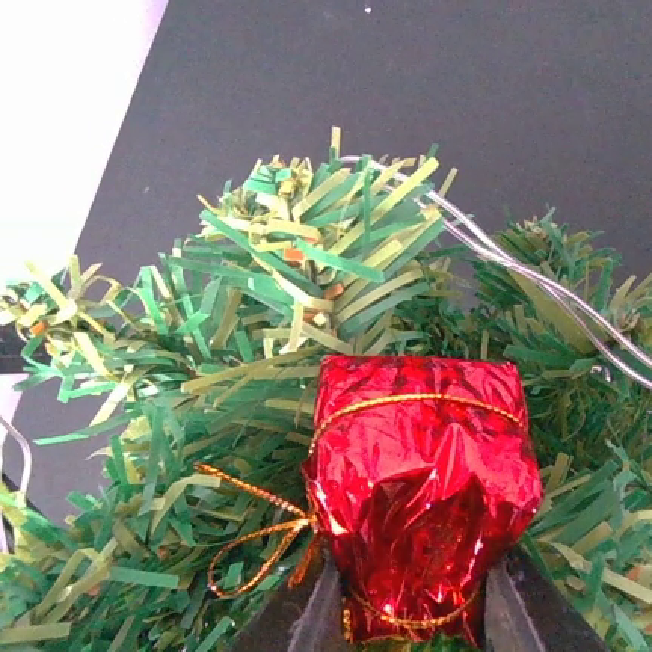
Q: is the branches at <224, 453> left or right of the red foil gift-box ornament at <420, 486> in this picture?
A: left
Q: I'm curious, is the red foil gift-box ornament at <420, 486> narrower than 5 centimetres?
A: Yes.
